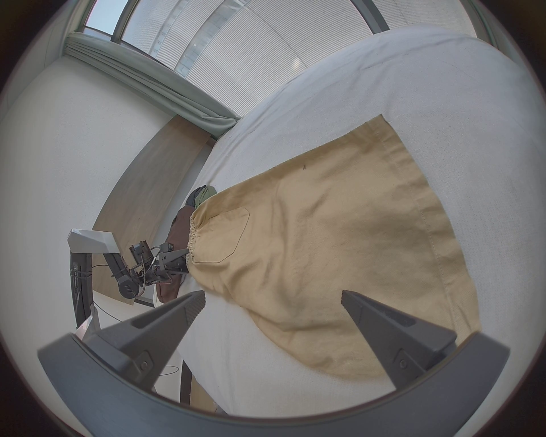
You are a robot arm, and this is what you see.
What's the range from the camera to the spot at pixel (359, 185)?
It's about 15 centimeters away.
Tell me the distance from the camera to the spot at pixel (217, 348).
I'd estimate 19 centimeters.
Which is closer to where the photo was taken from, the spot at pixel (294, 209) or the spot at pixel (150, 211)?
Closer: the spot at pixel (294, 209)
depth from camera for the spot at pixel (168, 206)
Roughly 89 centimeters from the viewpoint.
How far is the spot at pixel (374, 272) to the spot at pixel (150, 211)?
Approximately 112 centimeters.
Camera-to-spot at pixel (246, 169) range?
Somewhere near 41 centimeters.
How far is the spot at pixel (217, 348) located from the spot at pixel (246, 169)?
Just about 42 centimeters.
